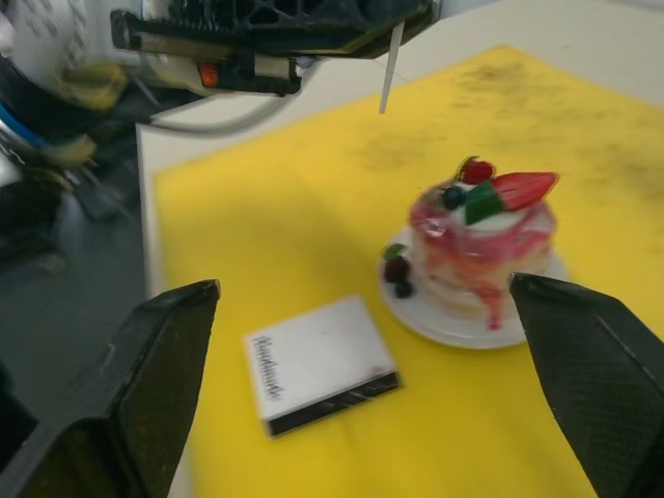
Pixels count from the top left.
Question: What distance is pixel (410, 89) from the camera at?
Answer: The distance between the lens and pixel (410, 89) is 525 millimetres.

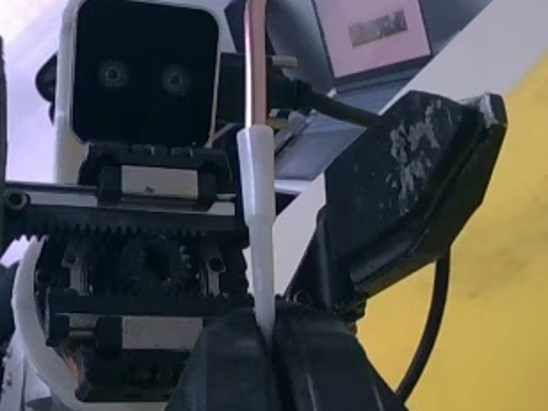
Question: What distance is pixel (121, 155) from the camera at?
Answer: The distance between the lens and pixel (121, 155) is 175 millimetres.

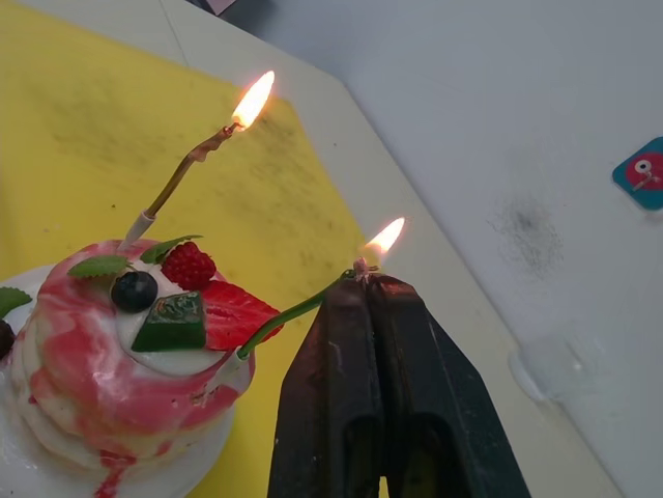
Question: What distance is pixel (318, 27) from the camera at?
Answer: The distance between the lens and pixel (318, 27) is 901 millimetres.

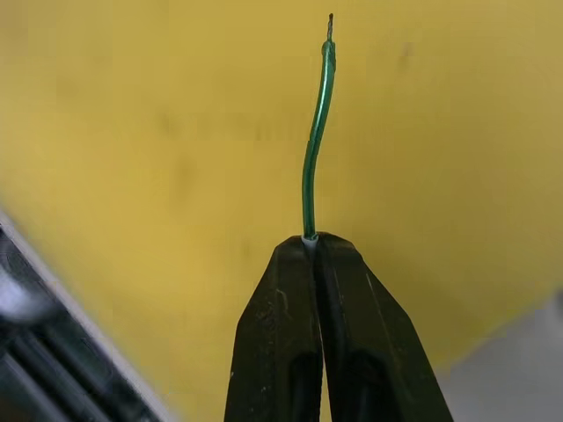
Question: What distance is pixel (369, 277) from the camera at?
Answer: The distance between the lens and pixel (369, 277) is 74 millimetres.

